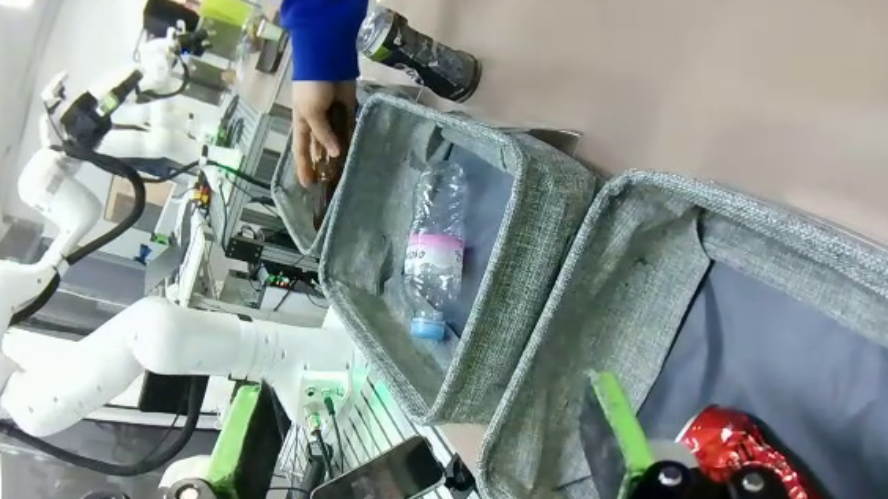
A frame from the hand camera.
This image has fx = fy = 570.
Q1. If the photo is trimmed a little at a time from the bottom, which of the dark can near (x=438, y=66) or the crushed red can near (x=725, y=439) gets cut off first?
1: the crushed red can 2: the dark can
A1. 1

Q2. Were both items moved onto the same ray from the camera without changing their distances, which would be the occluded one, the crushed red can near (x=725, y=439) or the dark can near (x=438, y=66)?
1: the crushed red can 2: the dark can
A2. 2

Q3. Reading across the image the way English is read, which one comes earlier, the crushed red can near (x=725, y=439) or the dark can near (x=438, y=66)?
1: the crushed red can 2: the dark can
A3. 2

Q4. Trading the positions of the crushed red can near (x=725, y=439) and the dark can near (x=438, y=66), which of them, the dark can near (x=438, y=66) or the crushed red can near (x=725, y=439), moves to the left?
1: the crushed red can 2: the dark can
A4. 1

